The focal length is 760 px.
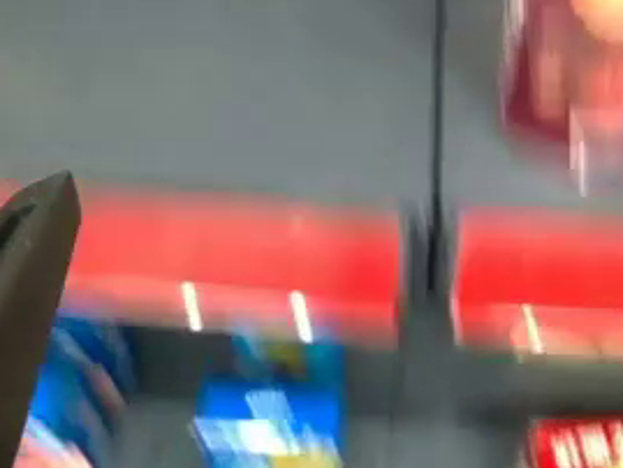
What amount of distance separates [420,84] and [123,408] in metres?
0.436

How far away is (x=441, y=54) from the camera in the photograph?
11.92 inches

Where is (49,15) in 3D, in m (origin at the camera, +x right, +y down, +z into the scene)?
(-0.115, -0.097, 0.334)

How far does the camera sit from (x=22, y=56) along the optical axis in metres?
0.318

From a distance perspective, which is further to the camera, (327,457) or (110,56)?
(327,457)

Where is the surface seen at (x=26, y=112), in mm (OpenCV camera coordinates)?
(-111, -48, 297)

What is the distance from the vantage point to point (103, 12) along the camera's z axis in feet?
1.092

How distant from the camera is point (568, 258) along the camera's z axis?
0.822ft

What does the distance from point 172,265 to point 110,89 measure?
0.264 ft

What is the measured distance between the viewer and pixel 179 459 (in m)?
0.608

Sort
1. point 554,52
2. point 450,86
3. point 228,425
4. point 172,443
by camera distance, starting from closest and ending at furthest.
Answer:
point 554,52, point 450,86, point 228,425, point 172,443

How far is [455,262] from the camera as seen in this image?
26.0 centimetres

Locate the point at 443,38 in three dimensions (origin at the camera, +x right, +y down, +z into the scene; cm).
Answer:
(5.4, -8.0, 30.8)

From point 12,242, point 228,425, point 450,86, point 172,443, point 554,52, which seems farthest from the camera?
point 172,443

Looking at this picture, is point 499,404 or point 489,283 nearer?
point 489,283

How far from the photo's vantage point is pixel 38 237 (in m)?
0.107

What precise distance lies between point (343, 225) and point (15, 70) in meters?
0.159

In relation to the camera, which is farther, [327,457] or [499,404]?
[499,404]

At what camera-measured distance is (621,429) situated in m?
0.494

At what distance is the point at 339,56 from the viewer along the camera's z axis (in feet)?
1.001

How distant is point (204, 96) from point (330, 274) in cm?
8.9

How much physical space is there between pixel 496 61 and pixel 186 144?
0.125 metres

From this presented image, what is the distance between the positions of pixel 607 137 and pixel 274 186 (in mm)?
113
